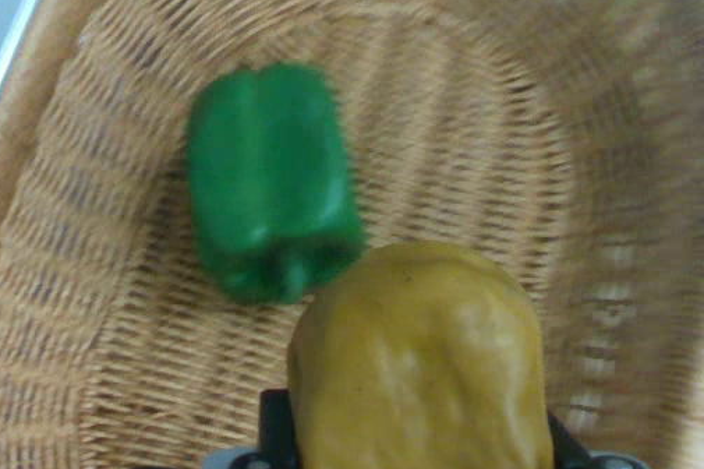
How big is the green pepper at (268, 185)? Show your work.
Actual size ≈ 8.8 cm
Edges: (243, 69), (293, 301)
Size in the image = √((293 - 243)² + (301 - 69)²) = 237 px
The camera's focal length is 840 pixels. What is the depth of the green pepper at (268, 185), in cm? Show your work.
Distance from the camera = focal length · actual size / size in the image = 840 · 8.8 / 237 = 31.2 cm
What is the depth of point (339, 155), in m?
0.298
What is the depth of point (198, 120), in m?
0.313
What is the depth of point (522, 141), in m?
0.349
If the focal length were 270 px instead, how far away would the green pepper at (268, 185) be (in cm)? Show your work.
Distance from the camera = focal length · actual size / size in the image = 270 · 8.8 / 237 = 10.0 cm
